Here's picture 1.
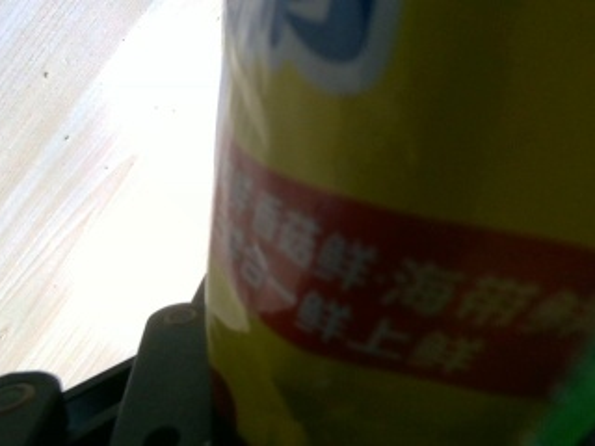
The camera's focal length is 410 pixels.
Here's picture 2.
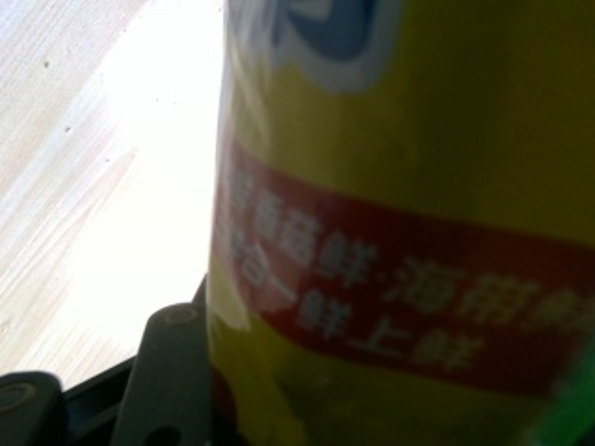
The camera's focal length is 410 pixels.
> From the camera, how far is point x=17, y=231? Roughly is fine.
Roughly 23 cm
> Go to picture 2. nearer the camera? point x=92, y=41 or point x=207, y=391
Point x=207, y=391
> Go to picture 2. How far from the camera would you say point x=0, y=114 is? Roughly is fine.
Roughly 18 cm
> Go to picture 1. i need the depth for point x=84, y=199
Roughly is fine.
Roughly 25 cm
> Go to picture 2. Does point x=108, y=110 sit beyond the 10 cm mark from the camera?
Yes
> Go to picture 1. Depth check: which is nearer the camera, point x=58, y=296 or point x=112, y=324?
Point x=58, y=296
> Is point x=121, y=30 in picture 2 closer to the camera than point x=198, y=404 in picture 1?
No
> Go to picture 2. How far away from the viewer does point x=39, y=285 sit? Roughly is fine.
Roughly 26 cm
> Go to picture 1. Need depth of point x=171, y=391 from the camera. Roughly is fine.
Roughly 7 cm
